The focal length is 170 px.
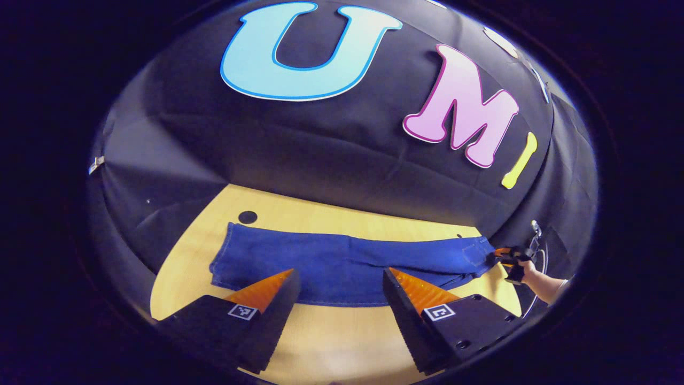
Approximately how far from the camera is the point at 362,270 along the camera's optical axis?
0.371 m

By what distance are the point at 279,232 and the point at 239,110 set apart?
345 mm

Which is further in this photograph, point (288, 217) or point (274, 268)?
point (288, 217)

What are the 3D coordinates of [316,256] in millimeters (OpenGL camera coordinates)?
(-60, -163, -376)

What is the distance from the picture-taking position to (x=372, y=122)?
12.52 inches

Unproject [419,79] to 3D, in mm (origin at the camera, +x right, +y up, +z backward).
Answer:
(152, 258, -234)

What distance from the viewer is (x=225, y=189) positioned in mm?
495

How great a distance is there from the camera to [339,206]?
55.9 centimetres

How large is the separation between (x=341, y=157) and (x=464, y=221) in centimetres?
65.7

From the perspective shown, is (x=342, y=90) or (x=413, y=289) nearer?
(x=413, y=289)

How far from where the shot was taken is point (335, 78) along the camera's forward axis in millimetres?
242

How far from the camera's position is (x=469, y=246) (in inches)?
19.19

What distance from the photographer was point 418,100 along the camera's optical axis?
0.273 meters

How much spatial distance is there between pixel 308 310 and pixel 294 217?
0.296 metres

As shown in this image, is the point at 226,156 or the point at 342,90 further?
the point at 226,156

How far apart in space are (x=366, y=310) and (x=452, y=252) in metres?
0.362

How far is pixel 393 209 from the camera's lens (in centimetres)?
55.4
